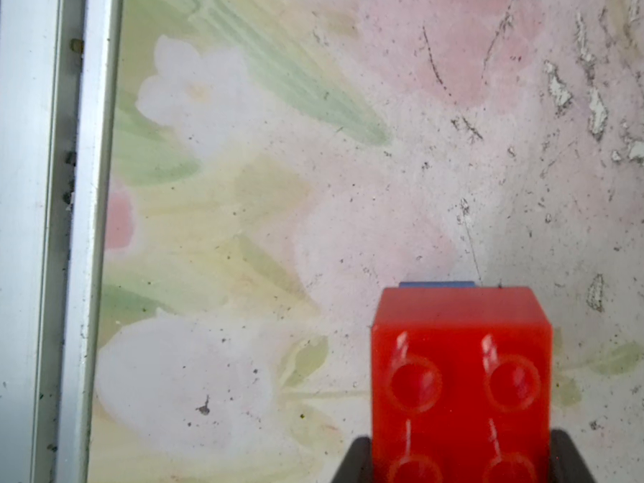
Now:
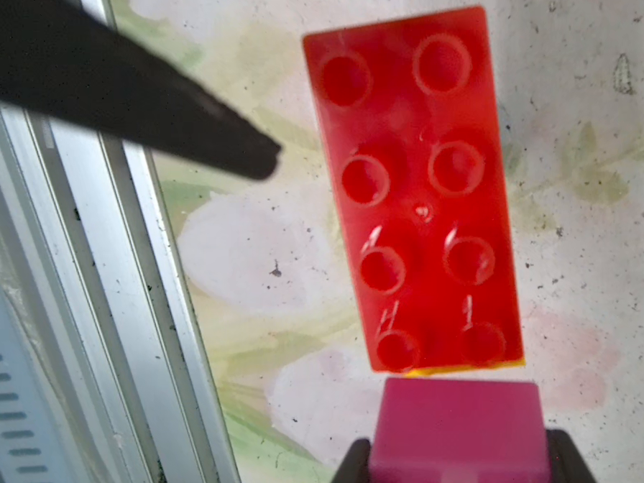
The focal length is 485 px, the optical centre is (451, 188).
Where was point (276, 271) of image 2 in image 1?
[204, 408]
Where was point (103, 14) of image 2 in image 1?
[102, 103]
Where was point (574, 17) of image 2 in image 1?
[565, 233]
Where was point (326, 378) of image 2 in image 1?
out of view
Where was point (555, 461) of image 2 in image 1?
on the gripper
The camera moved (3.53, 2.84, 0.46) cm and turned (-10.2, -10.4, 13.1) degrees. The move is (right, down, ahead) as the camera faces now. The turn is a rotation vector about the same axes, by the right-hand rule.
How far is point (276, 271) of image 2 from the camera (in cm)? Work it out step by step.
Match in image 1: (204, 408)
Lens distortion: small, but non-square pixels can throw off triangulation
Depth ≈ 22.6 cm
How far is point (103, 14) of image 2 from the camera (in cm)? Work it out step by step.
Match in image 1: (102, 103)
Lens distortion: small, but non-square pixels can throw off triangulation
Depth ≈ 19.6 cm
